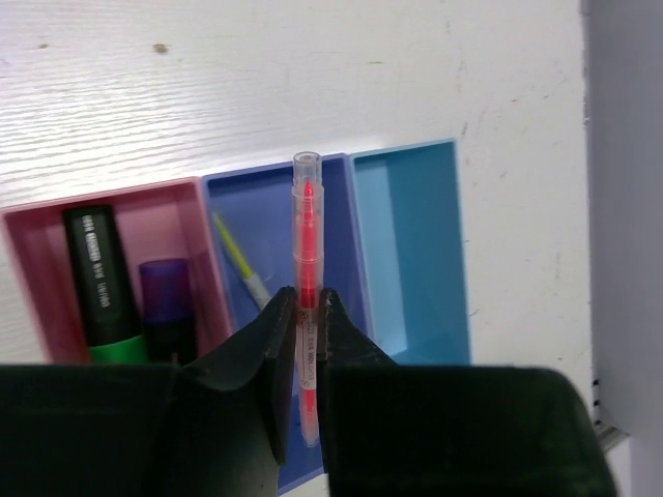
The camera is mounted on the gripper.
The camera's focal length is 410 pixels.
(1) what is distance of the thin yellow pen at (241, 264) to the camera
Solution: 0.253 m
(2) what is distance of the thin pink pen at (307, 243) to the camera
Solution: 0.128 m
(3) what is distance of the pink bin at (29, 254) to the camera
Solution: 0.169 m
(4) what is distance of the spot at pixel (253, 42) to the camera
Solution: 0.246 m
(5) what is distance of the purple marker at (166, 300) to the camera
Solution: 0.223 m
(6) what is distance of the cyan bin at (409, 259) to the camera
Solution: 0.300 m
(7) How far from the camera would you say the black-and-green marker at (102, 280) is?
Solution: 0.210 m
